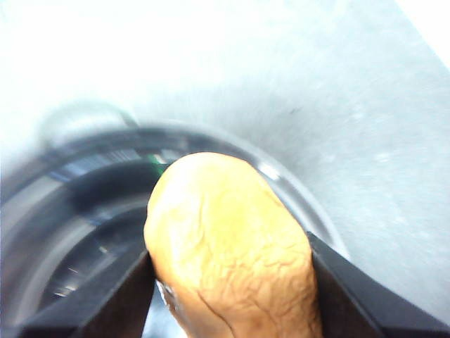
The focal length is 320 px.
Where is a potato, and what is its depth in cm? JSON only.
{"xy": [230, 253], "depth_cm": 9.8}
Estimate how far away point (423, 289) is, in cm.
33.2
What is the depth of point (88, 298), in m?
0.08
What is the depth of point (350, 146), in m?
0.40
